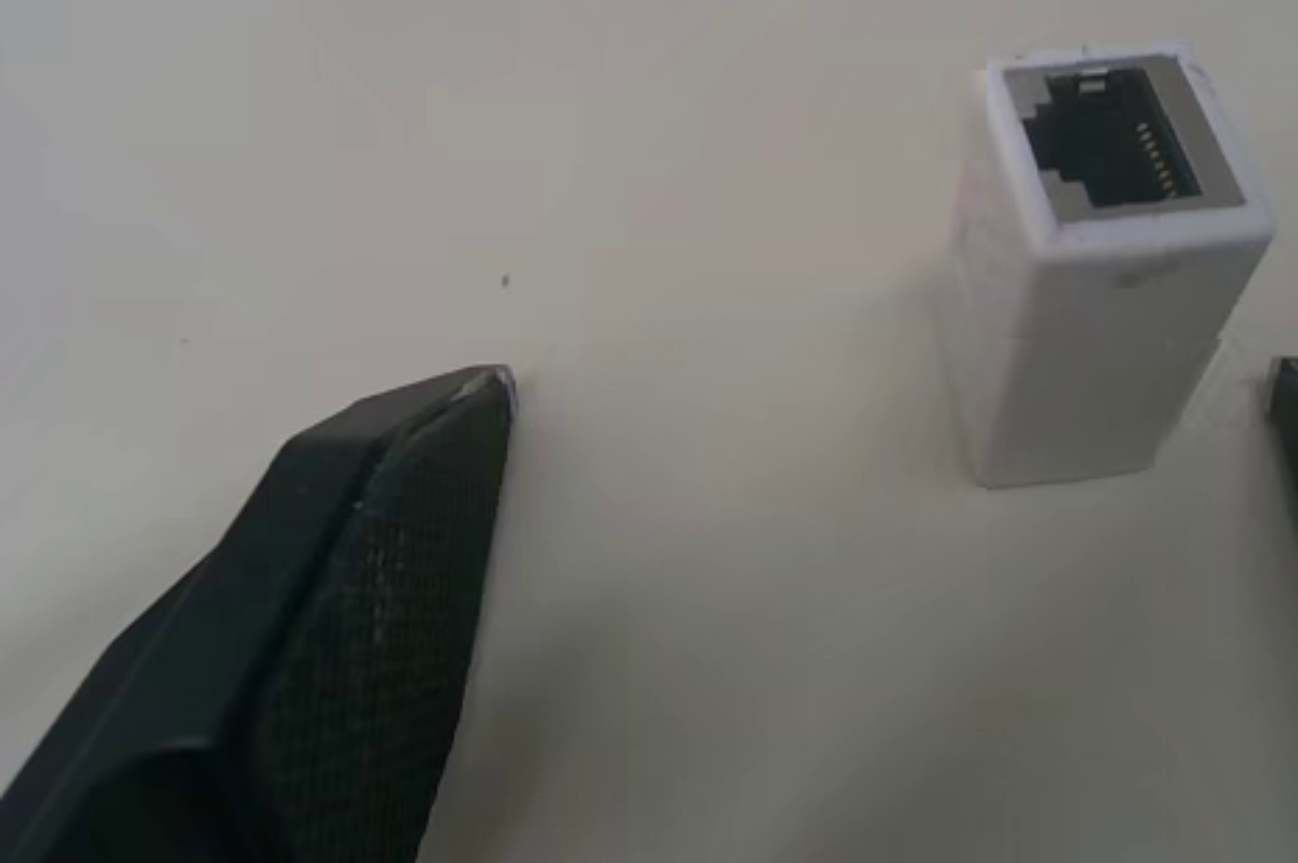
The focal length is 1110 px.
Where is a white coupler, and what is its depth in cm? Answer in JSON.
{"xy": [1100, 261], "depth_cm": 8.0}
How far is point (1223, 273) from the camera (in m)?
0.08
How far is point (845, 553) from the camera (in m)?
0.10
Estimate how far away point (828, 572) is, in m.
0.10
